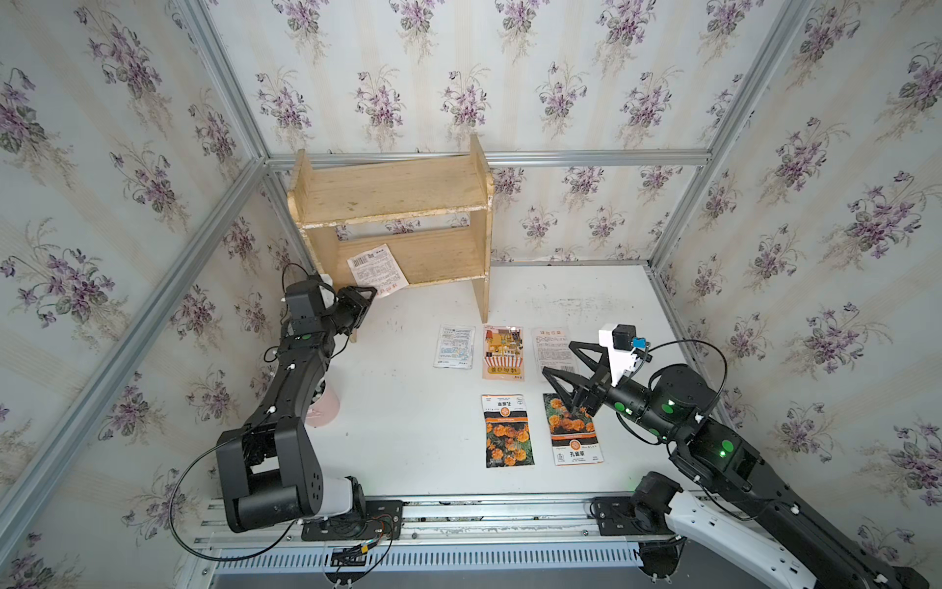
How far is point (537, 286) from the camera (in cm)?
117.4
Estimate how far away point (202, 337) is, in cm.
76.9
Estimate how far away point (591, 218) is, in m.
1.153
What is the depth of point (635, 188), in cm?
107.2
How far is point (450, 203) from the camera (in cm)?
74.9
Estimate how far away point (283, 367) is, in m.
0.554
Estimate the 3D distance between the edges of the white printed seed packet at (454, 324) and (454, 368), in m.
0.135
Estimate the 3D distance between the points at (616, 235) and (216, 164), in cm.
113.0
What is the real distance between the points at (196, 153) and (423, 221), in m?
0.586
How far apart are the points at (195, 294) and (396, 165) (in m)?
0.510
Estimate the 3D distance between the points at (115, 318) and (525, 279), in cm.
99.0
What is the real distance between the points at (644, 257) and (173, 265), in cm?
131.3
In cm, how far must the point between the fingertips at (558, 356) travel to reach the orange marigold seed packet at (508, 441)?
32.8
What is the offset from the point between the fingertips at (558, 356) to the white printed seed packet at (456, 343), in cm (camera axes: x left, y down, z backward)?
19.8, 2.8, -39.1
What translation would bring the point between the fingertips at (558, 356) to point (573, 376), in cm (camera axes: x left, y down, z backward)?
-0.6, 1.8, 7.7
